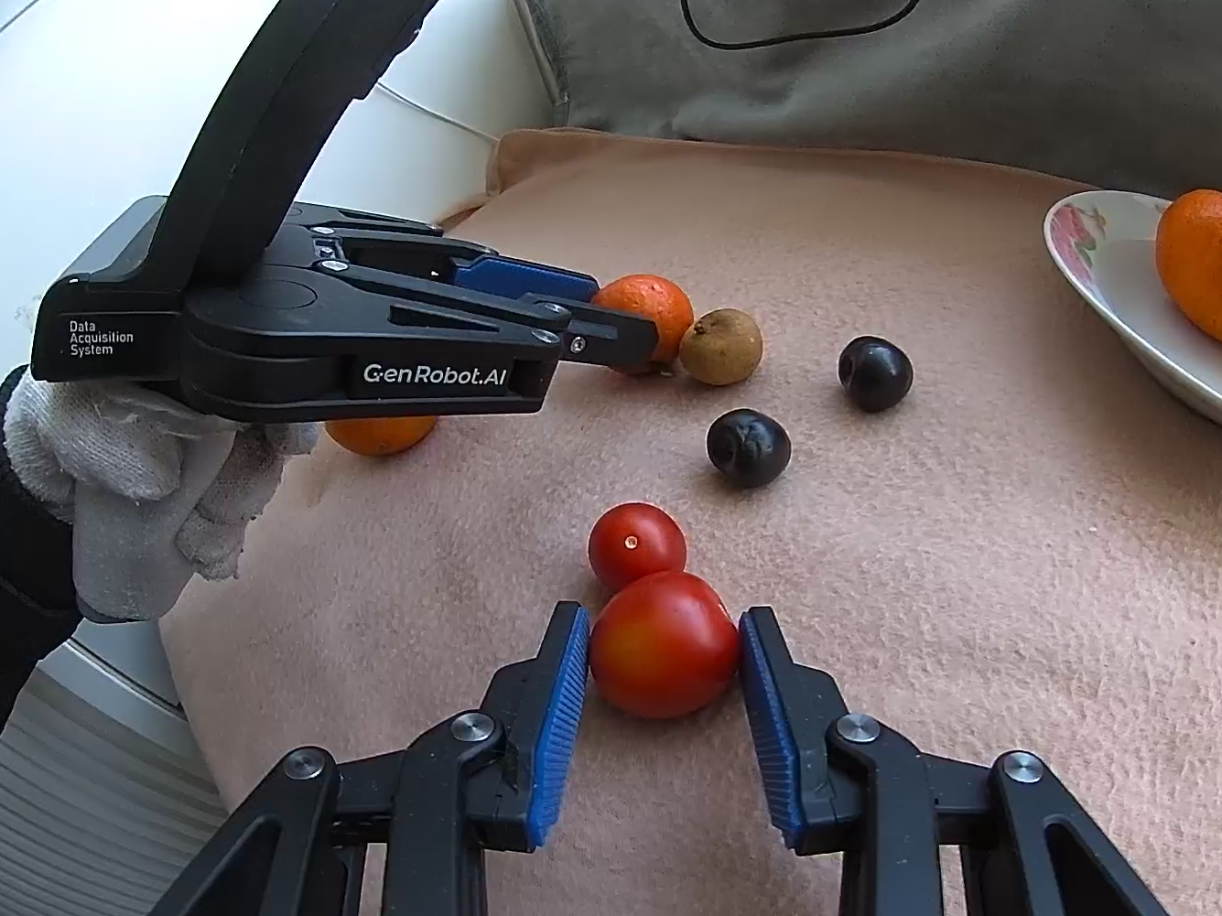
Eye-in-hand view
After a vertical flip (top swapped with bottom), which half of the image would the grey blanket-covered backrest at [1053, 80] be in, left or right?
Answer: right
Would pushing the large tomato at [665, 641] to the right, as seen from the camera, move it toward the grey blanket-covered backrest at [1053, 80]?
Answer: yes
Moving straight at a fixed speed, which of the large tomato at [665, 641] or the grey blanket-covered backrest at [1053, 80] would take the camera more seconds to touch?
Answer: the grey blanket-covered backrest
